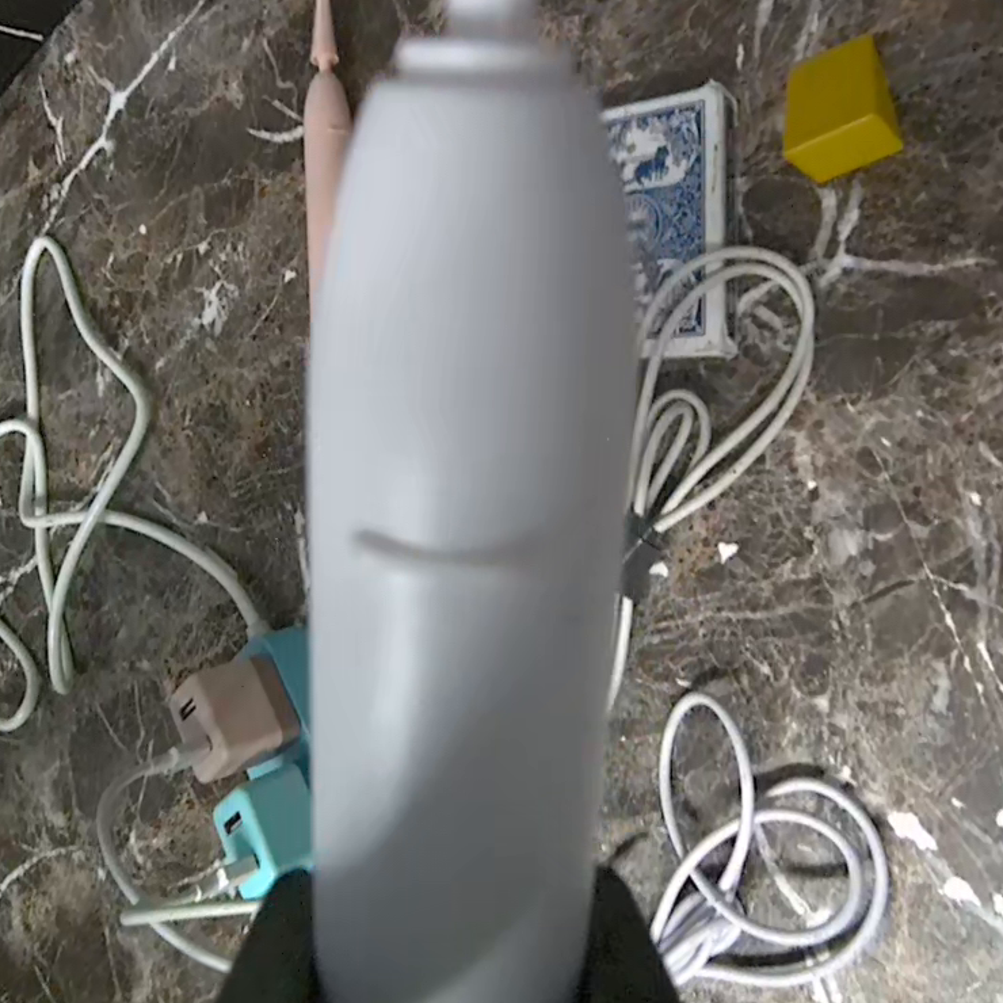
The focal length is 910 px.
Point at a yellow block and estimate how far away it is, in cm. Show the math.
Position in the image: (839, 111)
Edges: (817, 56), (852, 173)
Size in pixels = sqrt((852 - 817)^2 + (173 - 56)^2) = 122 px
True size: about 4.0 cm
Depth = focal length * true size / size in pixels = 910 * 4.0 / 122 = 29.8 cm
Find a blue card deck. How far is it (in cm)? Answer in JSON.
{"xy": [668, 203], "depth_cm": 33.5}
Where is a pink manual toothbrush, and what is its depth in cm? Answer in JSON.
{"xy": [325, 105], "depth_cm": 44.6}
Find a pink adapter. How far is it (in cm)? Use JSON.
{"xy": [233, 710], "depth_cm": 40.5}
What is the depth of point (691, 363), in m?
0.35
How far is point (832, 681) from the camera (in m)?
0.31
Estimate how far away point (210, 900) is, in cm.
50.3
